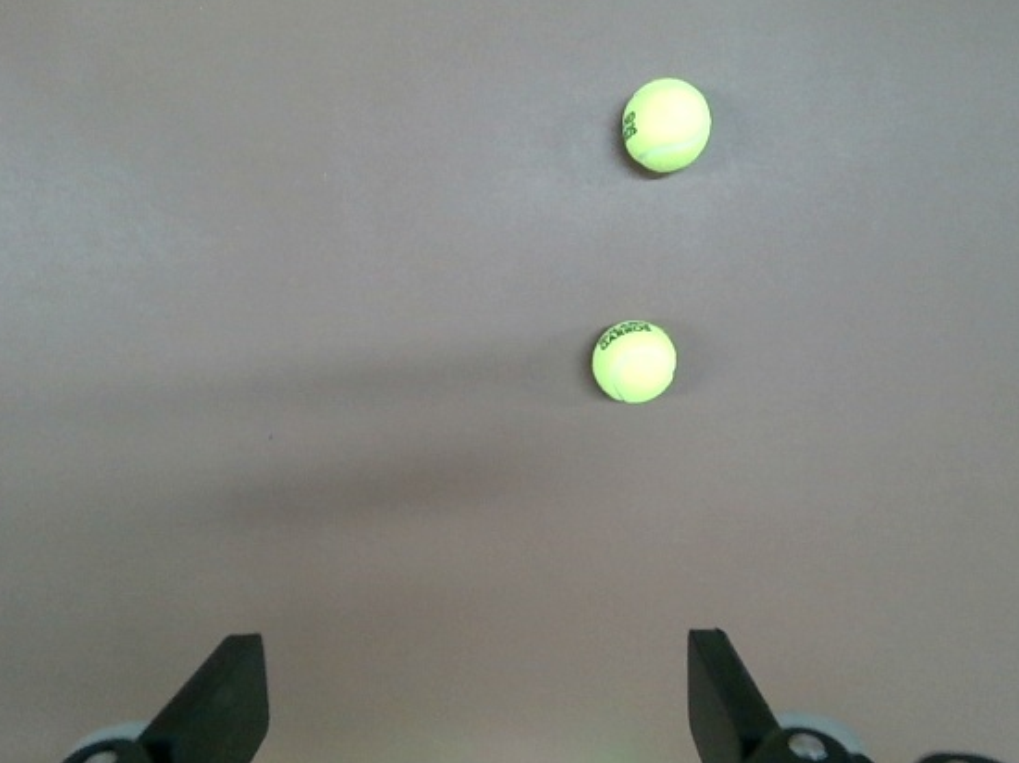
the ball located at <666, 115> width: 7 centimeters
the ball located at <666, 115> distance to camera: 53 centimeters
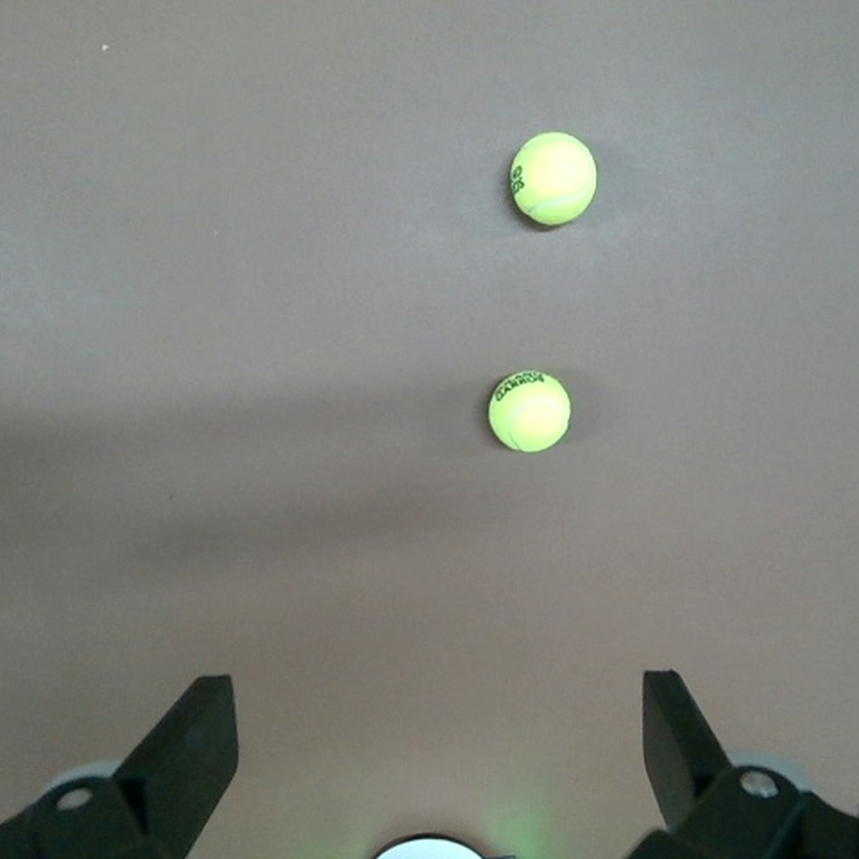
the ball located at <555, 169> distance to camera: 52 centimeters
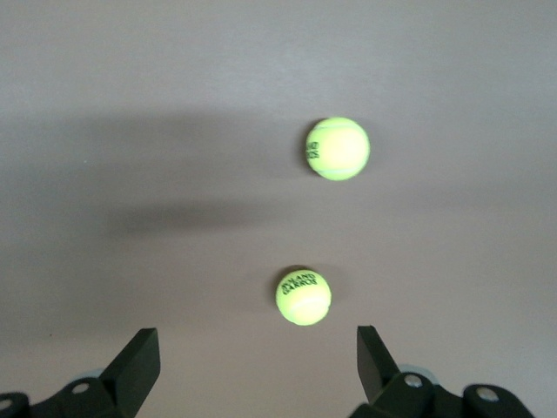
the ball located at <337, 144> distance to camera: 35 centimeters
